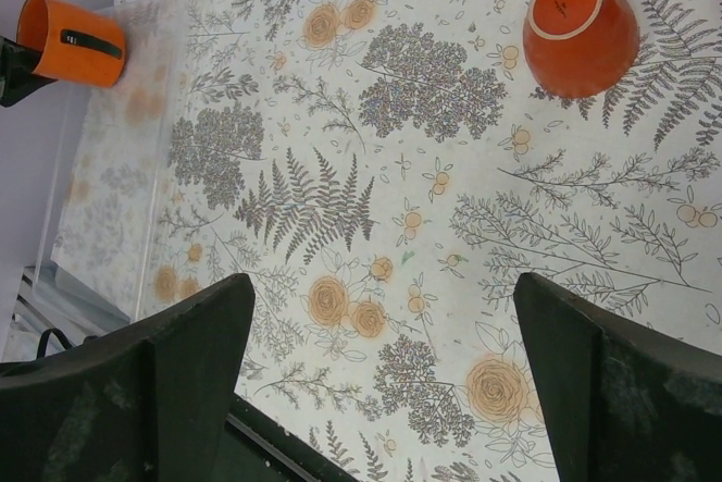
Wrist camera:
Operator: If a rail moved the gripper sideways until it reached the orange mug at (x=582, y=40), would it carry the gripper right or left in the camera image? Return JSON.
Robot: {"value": "right"}
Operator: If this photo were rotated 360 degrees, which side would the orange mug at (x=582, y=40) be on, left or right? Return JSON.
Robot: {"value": "right"}
